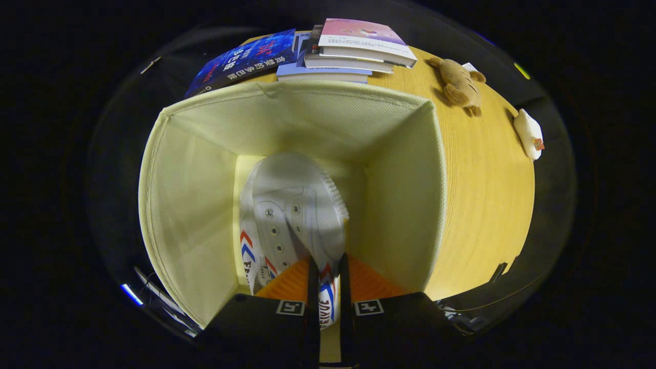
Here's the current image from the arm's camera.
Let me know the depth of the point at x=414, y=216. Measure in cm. Approximately 10.9 cm
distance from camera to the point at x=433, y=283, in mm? Approximately 248 mm
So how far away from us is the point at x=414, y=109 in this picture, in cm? Approximately 8.9 cm
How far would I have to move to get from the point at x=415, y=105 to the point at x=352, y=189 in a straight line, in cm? Approximately 16.6 cm
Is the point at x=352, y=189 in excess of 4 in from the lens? Yes
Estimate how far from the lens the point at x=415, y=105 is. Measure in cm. Approximately 8.5 cm
